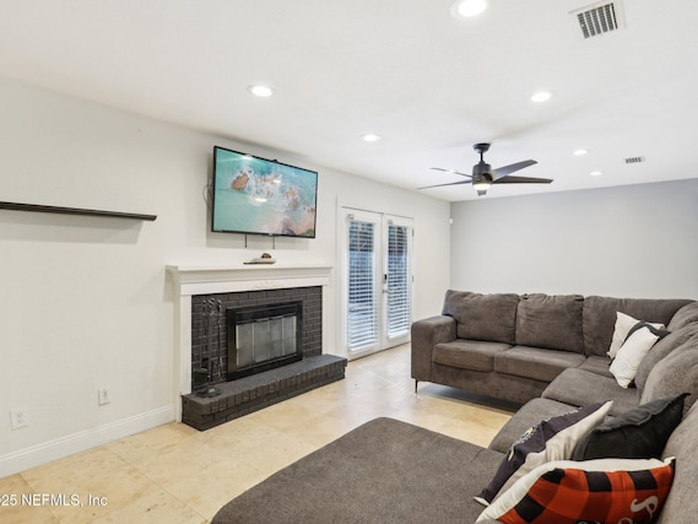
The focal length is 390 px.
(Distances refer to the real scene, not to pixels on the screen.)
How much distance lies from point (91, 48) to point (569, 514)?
2876 millimetres

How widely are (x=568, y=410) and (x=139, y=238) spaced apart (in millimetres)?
3246

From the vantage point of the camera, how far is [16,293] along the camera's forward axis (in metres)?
2.57

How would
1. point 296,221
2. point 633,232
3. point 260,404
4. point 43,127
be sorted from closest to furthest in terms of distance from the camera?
point 43,127 < point 260,404 < point 296,221 < point 633,232

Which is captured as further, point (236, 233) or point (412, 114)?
point (236, 233)

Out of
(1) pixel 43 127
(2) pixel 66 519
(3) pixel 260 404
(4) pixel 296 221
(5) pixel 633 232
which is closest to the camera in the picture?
(2) pixel 66 519

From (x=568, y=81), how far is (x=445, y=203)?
189 inches

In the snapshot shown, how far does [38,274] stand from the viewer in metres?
2.65

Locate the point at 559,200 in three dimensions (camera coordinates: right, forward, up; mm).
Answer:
(3388, 6094, 985)

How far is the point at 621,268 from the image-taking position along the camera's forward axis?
18.3 feet

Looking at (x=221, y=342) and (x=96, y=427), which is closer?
(x=96, y=427)

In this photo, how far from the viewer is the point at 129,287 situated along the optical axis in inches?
121

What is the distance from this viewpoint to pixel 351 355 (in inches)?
202

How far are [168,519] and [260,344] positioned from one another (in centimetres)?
190

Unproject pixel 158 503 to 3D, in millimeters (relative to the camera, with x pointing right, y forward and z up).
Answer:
(-1049, 2193, -1337)

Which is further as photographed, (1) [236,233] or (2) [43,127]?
(1) [236,233]

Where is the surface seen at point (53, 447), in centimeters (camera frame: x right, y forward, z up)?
(-199, 270, -125)

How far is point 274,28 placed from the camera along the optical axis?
1932mm

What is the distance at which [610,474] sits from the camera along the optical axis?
36.2 inches

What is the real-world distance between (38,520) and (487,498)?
2288mm

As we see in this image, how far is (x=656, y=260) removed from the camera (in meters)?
5.28

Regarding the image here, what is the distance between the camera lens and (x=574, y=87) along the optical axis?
2.46 m

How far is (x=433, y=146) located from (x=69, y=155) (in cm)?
300
